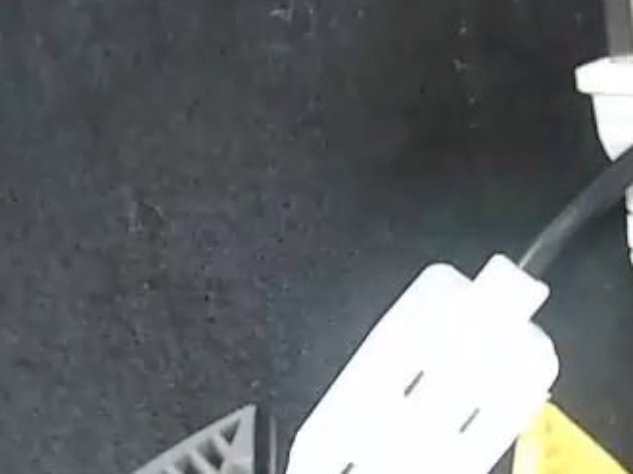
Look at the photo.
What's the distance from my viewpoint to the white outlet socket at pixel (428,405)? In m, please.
Judging by eye, the white outlet socket at pixel (428,405) is 0.148 metres from the camera.
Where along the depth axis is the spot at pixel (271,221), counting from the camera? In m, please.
The depth of the spot at pixel (271,221) is 0.162 metres.
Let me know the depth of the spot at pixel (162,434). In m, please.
The spot at pixel (162,434) is at a depth of 0.173 metres.
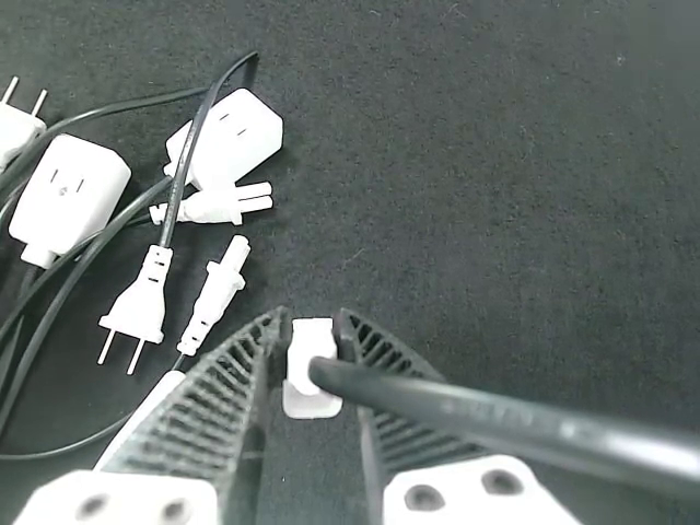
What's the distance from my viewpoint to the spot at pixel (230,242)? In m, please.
Judging by eye, the spot at pixel (230,242) is 0.225 metres from the camera.
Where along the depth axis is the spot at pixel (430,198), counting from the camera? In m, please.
The depth of the spot at pixel (430,198) is 0.243 metres.
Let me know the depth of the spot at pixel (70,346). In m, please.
The spot at pixel (70,346) is at a depth of 0.203 metres.
